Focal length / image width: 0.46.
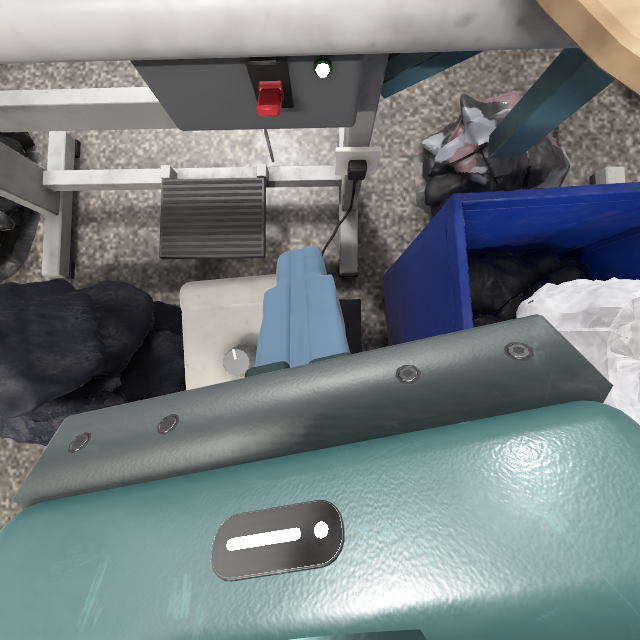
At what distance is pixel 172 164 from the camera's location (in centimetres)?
92.6

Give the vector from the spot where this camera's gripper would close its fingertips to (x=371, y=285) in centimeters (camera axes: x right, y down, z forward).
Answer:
(15.6, -7.3, 73.7)

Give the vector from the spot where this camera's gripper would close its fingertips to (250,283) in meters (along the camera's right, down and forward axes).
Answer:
(-0.057, -0.008, 0.139)

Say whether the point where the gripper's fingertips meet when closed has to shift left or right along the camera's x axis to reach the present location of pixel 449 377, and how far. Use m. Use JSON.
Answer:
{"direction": "right", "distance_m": 0.032}

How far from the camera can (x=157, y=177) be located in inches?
31.88

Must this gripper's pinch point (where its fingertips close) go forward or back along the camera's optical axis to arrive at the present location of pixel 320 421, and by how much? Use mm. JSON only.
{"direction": "back", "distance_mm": 94}

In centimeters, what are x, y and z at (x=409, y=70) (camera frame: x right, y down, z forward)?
(12.0, -33.4, 41.4)

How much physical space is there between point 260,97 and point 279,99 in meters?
0.014

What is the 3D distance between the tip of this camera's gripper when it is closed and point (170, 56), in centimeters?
13.4

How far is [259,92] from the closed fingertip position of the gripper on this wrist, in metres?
0.174

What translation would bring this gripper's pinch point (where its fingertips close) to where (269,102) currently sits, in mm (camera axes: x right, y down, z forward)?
(-29, -133, 75)

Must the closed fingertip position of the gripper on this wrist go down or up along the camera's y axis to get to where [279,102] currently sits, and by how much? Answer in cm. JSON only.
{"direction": "up", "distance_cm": 13.4}

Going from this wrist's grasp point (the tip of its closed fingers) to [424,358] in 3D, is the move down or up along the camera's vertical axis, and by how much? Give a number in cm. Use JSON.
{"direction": "down", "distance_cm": 3.3}

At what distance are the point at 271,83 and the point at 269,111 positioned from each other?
0.028 meters

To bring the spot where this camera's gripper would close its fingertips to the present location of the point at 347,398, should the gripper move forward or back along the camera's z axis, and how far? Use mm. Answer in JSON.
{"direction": "back", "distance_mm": 91}

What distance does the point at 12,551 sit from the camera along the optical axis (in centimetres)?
5.1

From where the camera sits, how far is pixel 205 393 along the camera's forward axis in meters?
0.069

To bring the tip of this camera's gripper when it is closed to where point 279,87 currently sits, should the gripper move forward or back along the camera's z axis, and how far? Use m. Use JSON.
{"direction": "forward", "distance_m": 0.085}

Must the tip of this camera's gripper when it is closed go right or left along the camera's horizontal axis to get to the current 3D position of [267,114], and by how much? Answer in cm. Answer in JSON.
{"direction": "left", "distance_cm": 3.0}
